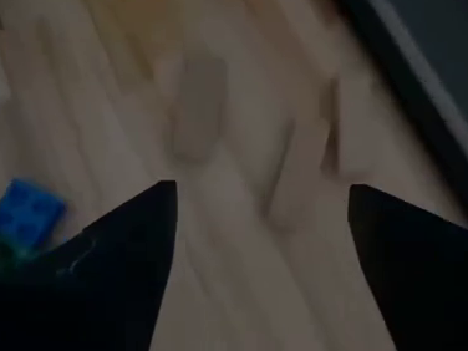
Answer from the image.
Prompt: A tray lid slides in from the camera's right side. Which is hidden first: the small blue brick at pixel (28, 213) or the block at pixel (204, 76)?
Response: The block

Prompt: Someone meant to say 'the right one' of the block at pixel (204, 76) and the small blue brick at pixel (28, 213), as the camera sees them, but said 'the left one' by mistake. Which did they intend, the small blue brick at pixel (28, 213) or the block at pixel (204, 76)?
Response: The block

Prompt: In OpenGL-style texture coordinates with v = 0 at the bottom of the image, which has the greater v, the block at pixel (204, 76) or the small blue brick at pixel (28, 213)?
Response: The block

Prompt: When a scanner sweeps this picture from top to bottom, does it reach the small blue brick at pixel (28, 213) later than the block at pixel (204, 76)?
Response: Yes

